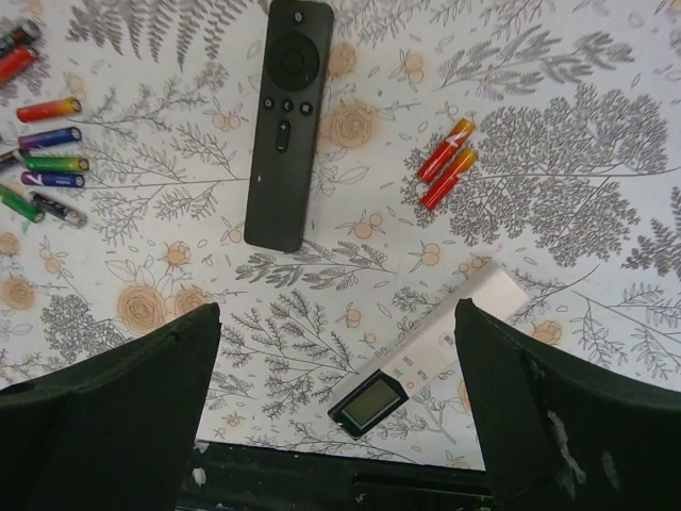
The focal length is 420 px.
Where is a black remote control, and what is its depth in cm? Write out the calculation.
Pixel: (301, 26)
Endpoints: (256, 122), (318, 129)
Span in pixels = sqrt((318 - 256)**2 + (129 - 122)**2) = 62 px
Actual span ~ 3.9 cm
Distance = focal length * actual span / span in pixels = 420 * 3.9 / 62 = 26.4 cm
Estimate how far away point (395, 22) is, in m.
0.247
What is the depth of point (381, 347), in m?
0.295
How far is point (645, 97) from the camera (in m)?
0.237
